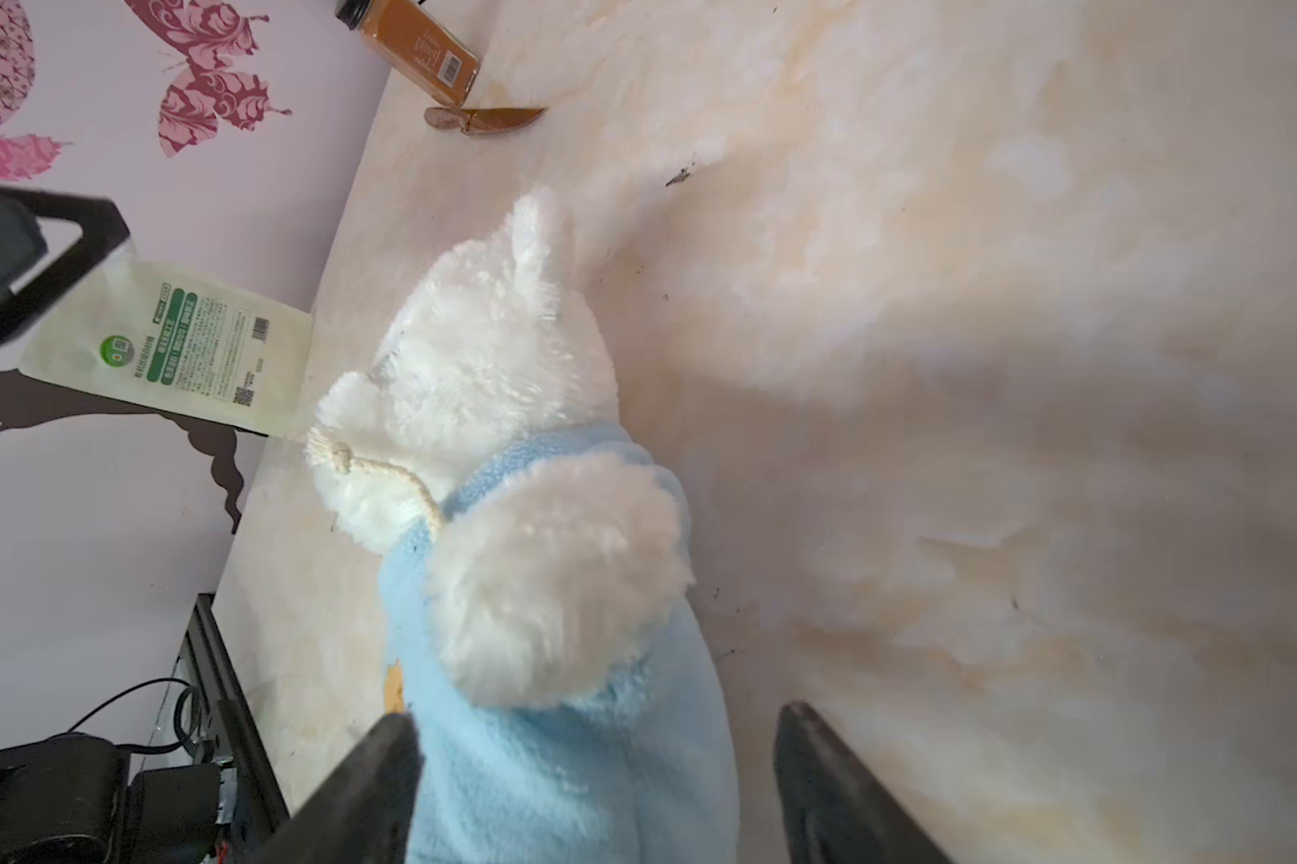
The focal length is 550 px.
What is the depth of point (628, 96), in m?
0.313
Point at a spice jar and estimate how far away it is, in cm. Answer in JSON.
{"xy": [405, 35], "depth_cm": 43.7}
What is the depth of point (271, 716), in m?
0.436
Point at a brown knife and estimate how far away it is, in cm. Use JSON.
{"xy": [476, 121], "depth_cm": 44.5}
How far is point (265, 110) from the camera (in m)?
0.651
